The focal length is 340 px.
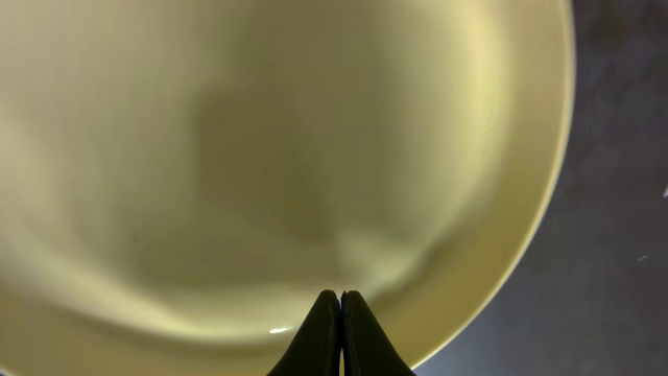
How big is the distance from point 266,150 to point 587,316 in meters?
0.131

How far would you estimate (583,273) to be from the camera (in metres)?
0.122

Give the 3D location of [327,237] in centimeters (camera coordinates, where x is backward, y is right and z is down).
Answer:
(-11.1, -0.3, 1.6)

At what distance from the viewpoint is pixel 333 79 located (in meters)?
0.107

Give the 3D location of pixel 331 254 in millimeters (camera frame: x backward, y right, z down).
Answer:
(-111, -2, 21)

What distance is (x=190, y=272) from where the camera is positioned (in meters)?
0.107

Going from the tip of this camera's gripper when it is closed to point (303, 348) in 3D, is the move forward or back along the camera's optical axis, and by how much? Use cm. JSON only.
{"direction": "back", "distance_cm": 3.3}

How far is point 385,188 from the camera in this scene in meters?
0.110

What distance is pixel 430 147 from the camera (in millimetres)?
109

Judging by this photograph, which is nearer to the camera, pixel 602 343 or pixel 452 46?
pixel 452 46

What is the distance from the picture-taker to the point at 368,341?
0.064 m

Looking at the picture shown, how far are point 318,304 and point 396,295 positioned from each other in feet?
0.131

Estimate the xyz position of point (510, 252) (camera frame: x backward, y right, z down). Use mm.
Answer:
(-99, 51, 19)

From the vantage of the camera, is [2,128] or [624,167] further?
[624,167]

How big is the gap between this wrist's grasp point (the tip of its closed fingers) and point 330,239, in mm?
23

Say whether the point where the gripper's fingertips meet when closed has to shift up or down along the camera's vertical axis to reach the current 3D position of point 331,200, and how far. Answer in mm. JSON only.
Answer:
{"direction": "up", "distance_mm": 30}

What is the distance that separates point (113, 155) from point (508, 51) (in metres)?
0.123

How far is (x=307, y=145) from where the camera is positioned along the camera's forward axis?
0.108m

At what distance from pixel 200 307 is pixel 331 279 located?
0.043 metres

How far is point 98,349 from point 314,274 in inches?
2.65

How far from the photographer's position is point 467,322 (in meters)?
0.099

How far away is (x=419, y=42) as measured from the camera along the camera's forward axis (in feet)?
0.345

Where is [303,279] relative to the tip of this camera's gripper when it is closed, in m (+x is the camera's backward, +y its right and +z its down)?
(-0.016, -0.010, -0.004)

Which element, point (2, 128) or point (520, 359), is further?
point (520, 359)

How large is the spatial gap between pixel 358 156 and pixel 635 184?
10.1 cm
